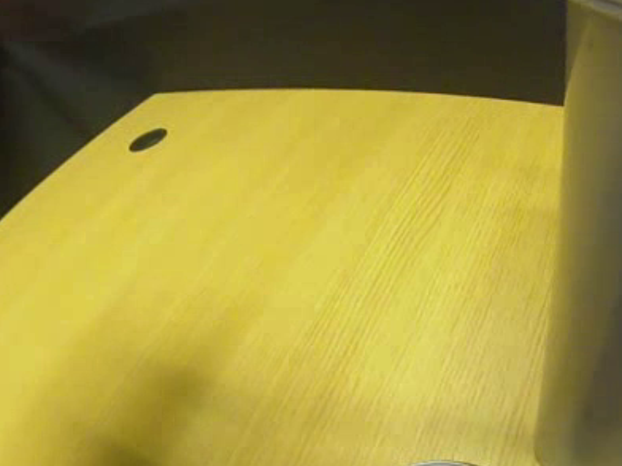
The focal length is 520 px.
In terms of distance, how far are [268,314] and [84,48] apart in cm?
71.9

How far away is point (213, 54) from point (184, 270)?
0.431m

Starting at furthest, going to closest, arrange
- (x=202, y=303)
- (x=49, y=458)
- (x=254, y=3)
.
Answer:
(x=254, y=3), (x=202, y=303), (x=49, y=458)

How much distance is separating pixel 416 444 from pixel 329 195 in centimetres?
26.1

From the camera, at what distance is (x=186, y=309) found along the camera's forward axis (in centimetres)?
37.3

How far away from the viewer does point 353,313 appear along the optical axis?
1.086 feet

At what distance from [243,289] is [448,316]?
0.151 metres

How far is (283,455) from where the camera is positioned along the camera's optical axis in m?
0.257

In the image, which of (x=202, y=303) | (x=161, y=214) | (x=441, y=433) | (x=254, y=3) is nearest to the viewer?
(x=441, y=433)

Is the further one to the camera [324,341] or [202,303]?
[202,303]

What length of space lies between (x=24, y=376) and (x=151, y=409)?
0.144 m

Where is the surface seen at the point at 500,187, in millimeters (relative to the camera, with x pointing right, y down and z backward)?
(147, -45, -394)

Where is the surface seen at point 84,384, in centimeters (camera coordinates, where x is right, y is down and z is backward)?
(-16.9, 11.1, -33.8)

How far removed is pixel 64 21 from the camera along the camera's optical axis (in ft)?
2.445

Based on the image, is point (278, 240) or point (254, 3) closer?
point (278, 240)

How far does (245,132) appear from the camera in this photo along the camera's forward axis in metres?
0.583

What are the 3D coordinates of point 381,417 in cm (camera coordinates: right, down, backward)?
(3.6, 11.1, -26.0)

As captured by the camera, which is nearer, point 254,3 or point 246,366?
point 246,366

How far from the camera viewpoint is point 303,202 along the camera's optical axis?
447 millimetres

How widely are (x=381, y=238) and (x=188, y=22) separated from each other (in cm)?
50.5

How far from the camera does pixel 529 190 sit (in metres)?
0.381

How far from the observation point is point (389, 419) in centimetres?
25.9

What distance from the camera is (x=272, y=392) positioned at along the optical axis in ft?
0.966
